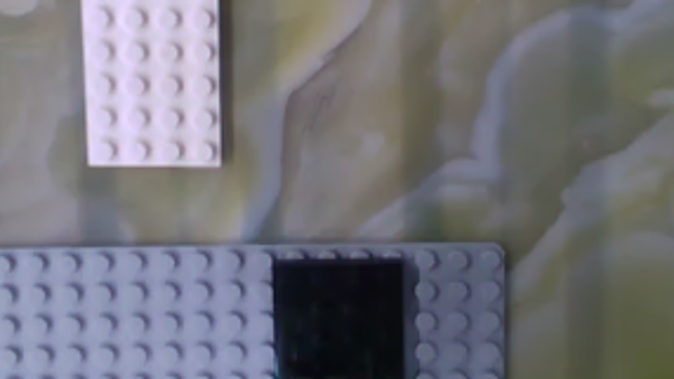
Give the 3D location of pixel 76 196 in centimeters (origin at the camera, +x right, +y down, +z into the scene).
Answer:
(-6.4, 0.2, 26.3)

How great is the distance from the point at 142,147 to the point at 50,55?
31 millimetres

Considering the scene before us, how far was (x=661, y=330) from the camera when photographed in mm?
272

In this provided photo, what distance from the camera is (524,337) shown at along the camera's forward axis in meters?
0.272

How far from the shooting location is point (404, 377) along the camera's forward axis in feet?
0.891

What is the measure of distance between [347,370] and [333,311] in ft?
0.050

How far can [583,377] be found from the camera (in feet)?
0.904

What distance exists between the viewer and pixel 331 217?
0.264 metres

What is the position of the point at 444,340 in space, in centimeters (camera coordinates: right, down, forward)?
(2.7, 3.7, 27.0)

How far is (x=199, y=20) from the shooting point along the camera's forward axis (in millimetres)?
247

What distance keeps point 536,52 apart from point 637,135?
0.032 m

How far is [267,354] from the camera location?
0.270 metres

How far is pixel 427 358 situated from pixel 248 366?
1.77 inches

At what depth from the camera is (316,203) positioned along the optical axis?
0.863ft

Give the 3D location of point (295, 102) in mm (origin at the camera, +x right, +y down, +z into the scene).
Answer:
(-10, -21, 256)

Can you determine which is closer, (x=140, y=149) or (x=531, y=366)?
(x=140, y=149)

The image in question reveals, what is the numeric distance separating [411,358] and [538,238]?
0.044 m

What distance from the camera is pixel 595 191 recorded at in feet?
0.860

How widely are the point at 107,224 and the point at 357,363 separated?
7.0 centimetres
